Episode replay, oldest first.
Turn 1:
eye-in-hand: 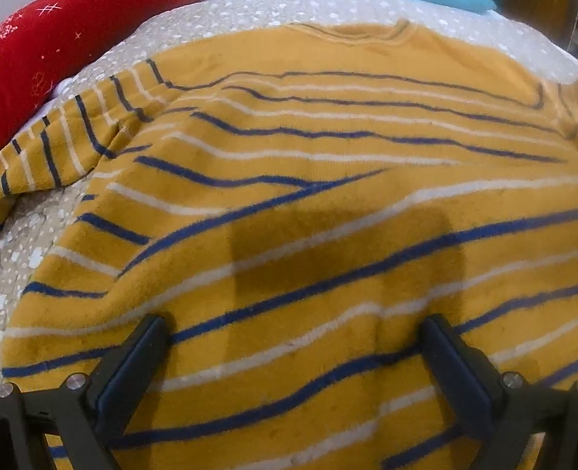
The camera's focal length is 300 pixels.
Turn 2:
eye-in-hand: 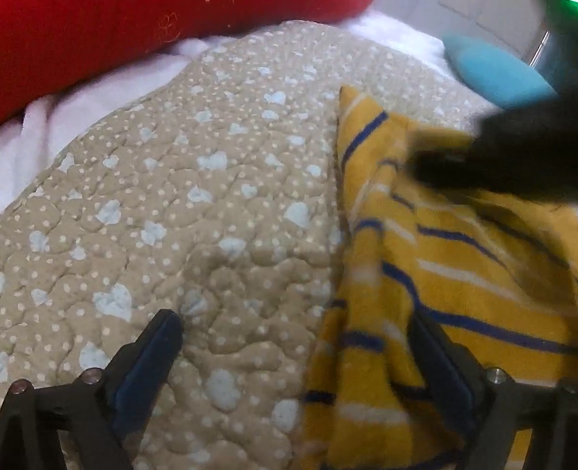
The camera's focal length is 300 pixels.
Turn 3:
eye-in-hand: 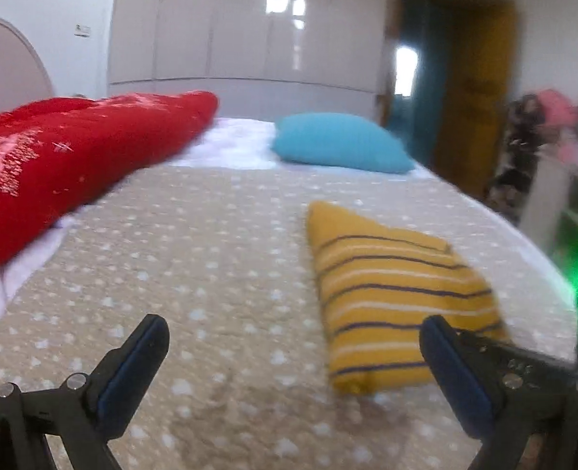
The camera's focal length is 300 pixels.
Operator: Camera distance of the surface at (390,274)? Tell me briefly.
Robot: Maybe 30.9 cm.
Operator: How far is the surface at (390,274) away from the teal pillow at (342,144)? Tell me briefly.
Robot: Around 59.0 cm, point to point.
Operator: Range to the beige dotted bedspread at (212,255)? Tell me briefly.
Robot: 40.8 cm.
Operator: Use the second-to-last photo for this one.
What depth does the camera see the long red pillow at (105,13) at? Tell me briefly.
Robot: Depth: 15.0 cm.
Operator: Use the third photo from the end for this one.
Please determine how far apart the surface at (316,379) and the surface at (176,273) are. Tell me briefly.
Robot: Close to 6.0 cm.
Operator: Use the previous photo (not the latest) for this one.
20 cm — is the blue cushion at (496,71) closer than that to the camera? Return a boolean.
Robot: false
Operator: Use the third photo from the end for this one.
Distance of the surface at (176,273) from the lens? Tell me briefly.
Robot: It's roughly 10.1 cm from the lens.
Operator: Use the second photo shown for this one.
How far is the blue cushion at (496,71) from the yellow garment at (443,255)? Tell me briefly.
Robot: Around 64.7 cm.
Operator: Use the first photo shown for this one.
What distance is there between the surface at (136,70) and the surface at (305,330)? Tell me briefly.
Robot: Around 27.0 cm, point to point.
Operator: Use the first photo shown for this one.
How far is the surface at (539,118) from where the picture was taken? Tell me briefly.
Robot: Around 16.7 cm.
